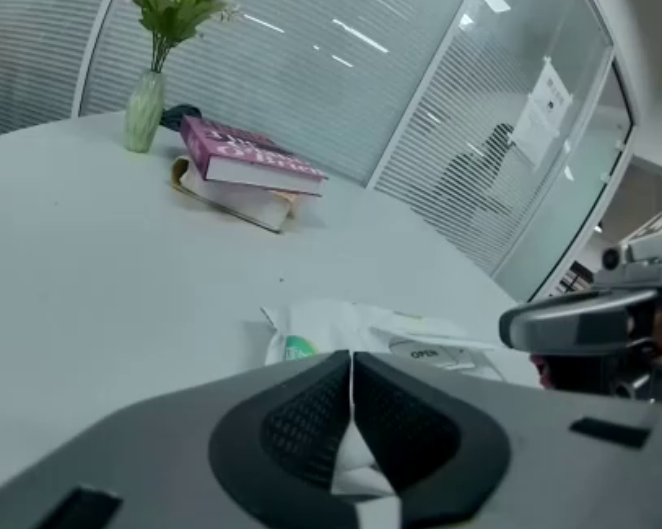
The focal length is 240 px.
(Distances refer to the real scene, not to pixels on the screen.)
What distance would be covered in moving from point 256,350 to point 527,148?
1.462 m

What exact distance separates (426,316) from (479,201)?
41.66 inches

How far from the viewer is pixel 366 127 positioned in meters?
0.778

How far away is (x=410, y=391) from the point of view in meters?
0.071

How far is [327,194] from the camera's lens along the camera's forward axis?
22.91 inches

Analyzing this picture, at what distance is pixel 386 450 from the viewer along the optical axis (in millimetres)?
81

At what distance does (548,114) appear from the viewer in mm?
845

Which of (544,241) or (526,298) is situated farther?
(526,298)

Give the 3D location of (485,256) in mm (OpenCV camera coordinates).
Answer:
(927, -30, 1318)

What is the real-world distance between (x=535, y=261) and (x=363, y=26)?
2373 mm

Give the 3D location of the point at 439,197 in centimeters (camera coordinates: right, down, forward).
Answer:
(48.8, -29.3, 100.6)

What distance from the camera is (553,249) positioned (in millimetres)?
1744

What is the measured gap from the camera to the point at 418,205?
100.9 centimetres

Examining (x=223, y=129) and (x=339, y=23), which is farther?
(x=339, y=23)

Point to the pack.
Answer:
(376,329)

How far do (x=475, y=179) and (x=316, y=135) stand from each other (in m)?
0.770

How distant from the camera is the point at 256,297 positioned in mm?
204

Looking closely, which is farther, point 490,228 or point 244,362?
point 490,228
